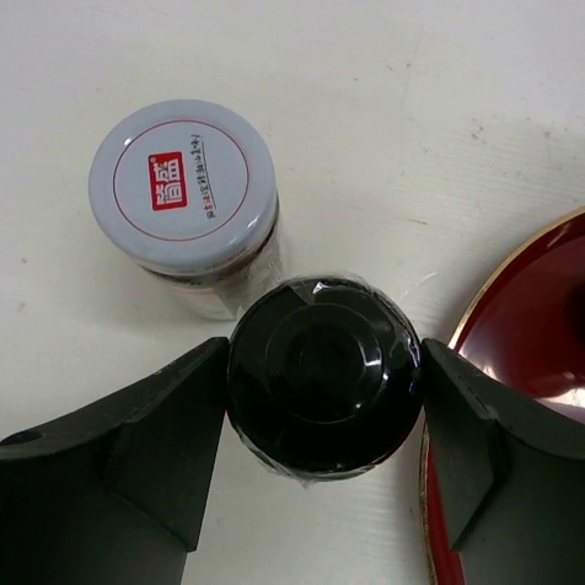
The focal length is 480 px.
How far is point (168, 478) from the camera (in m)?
0.10
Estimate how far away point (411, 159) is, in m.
0.27
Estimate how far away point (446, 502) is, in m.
0.12
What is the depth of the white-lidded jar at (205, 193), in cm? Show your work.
Real size: about 6.0 cm
Opposite edges: (143, 267), (257, 131)
Size in the image = sqrt((257 - 143)^2 + (267 - 131)^2) = 177 px
Distance = focal length * real size / size in the image = 480 * 6.0 / 177 = 16.3 cm
